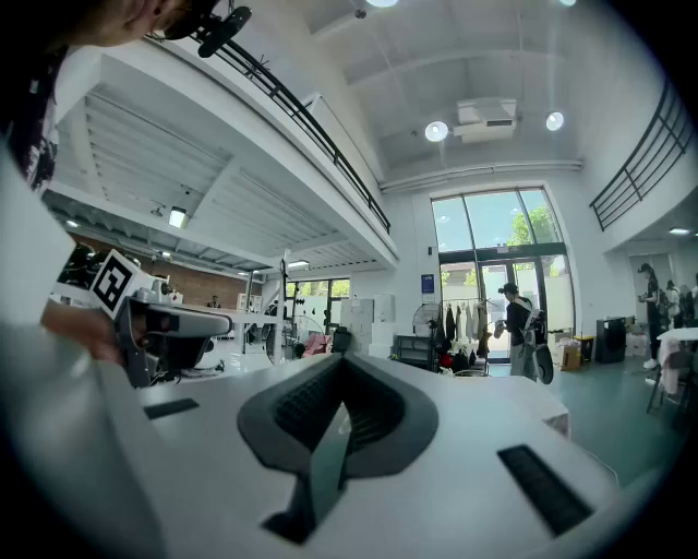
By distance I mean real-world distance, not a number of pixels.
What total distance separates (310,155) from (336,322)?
174.96 inches

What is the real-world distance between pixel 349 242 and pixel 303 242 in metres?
0.994

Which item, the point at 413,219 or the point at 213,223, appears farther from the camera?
the point at 413,219

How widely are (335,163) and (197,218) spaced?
2398mm

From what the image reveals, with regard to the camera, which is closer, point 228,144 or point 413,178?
point 228,144

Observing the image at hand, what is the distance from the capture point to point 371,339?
391.7 cm

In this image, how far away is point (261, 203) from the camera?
2156 mm

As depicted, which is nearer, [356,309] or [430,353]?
[430,353]

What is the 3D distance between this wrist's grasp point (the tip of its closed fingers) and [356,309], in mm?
4296

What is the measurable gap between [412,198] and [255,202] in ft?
13.928

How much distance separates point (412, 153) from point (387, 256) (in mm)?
3375

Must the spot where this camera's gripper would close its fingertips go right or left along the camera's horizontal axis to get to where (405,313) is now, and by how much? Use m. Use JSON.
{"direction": "right", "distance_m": 1.431}

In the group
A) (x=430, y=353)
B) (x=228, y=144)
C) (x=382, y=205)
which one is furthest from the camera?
(x=382, y=205)

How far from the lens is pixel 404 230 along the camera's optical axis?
4.392 meters

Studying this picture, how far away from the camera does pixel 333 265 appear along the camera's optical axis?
533.6cm

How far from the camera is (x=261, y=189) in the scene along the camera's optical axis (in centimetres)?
186.8

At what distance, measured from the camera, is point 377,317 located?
4016 millimetres

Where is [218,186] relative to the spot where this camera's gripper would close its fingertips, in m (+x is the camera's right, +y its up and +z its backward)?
(-1.460, 1.074, -1.344)

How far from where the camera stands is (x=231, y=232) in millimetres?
2899

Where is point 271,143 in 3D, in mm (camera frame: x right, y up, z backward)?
(-645, 1116, -1092)

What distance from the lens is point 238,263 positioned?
1408mm

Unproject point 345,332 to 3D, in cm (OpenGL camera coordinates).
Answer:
(-6.2, -151.3, -424.5)

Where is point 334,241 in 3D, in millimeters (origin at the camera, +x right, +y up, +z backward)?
(-248, 635, -3028)

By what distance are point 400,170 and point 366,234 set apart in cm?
345.7

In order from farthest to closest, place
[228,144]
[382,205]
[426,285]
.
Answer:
[382,205], [426,285], [228,144]

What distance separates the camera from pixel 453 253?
3.863 metres

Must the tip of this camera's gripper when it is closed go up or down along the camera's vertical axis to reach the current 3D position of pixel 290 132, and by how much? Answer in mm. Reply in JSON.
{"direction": "up", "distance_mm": 1315}
